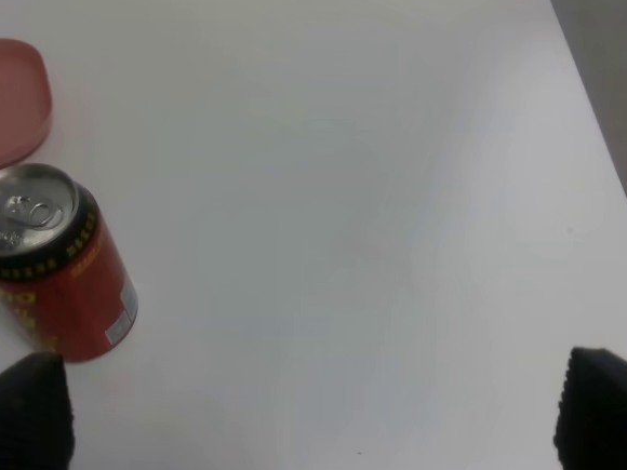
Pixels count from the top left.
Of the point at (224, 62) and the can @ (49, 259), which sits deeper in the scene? The point at (224, 62).
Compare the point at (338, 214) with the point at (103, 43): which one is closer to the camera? The point at (338, 214).
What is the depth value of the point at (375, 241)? 442 mm.
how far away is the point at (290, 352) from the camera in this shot 392 mm.
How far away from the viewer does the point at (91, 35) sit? 578 mm.
